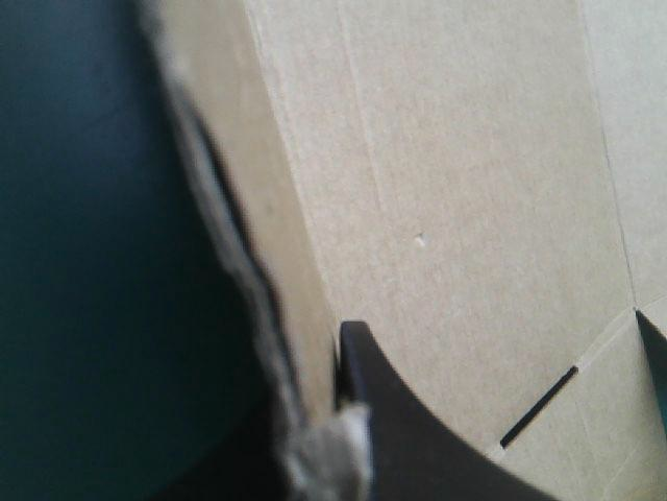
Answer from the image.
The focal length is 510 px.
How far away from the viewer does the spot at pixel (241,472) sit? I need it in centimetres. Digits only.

6.4

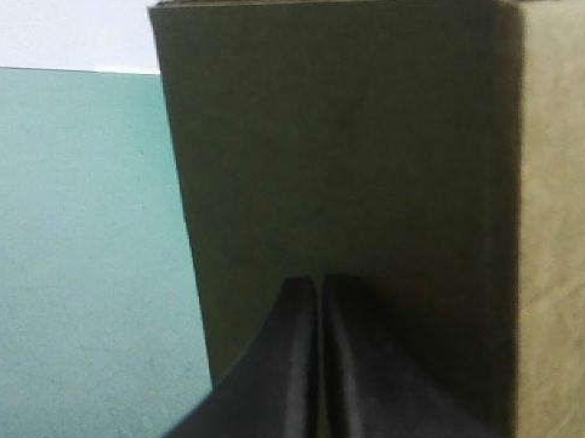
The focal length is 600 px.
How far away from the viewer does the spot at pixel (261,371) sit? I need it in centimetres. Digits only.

8.4

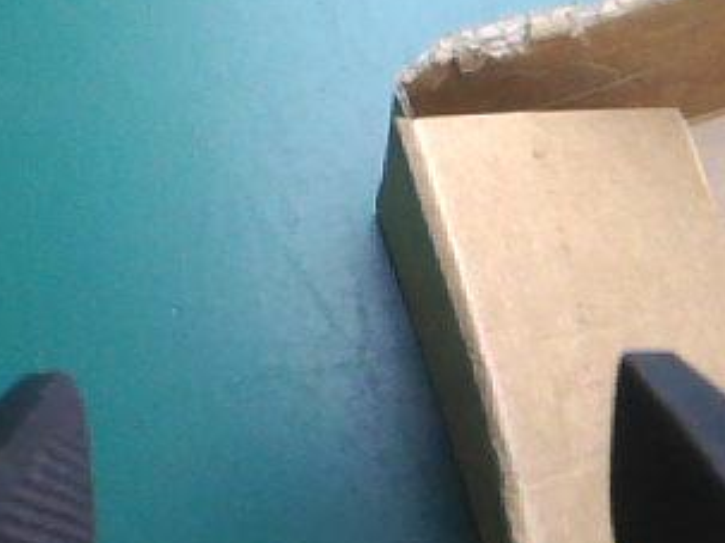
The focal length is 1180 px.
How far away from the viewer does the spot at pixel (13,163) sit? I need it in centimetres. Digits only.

35.1

